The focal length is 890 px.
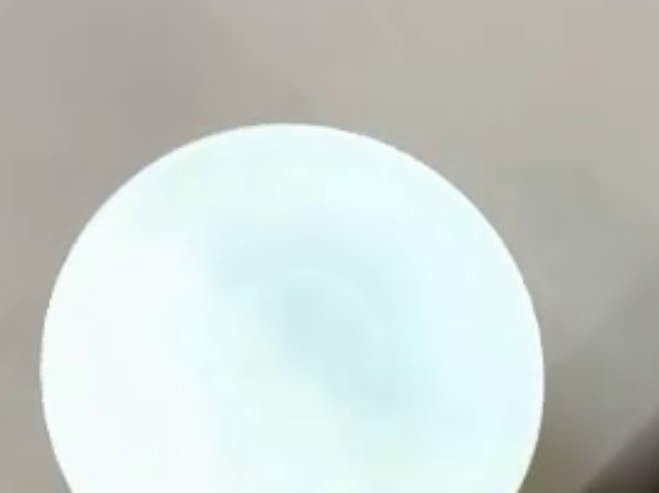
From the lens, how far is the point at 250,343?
0.19m

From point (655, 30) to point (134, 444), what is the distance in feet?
0.58

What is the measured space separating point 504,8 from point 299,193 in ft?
0.30

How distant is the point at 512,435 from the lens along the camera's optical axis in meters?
0.19

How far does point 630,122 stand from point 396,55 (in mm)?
67

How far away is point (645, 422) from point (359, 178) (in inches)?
4.56

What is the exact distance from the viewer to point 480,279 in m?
0.19

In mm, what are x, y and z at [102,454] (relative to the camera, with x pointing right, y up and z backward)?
(-51, -45, -191)

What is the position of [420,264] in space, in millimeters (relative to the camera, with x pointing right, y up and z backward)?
(19, -4, -188)

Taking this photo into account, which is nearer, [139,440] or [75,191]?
[139,440]

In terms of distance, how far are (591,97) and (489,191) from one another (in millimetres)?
39

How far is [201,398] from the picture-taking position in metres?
0.19

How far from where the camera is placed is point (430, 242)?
18.8 cm

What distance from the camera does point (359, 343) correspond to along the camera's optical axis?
0.19 metres

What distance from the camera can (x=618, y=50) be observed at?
23.7cm

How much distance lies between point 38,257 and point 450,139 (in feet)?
0.39

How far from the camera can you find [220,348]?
7.45 inches

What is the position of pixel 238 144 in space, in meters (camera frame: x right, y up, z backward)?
(-0.019, 0.022, -0.189)

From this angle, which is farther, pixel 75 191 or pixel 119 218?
pixel 75 191

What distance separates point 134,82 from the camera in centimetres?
24.1
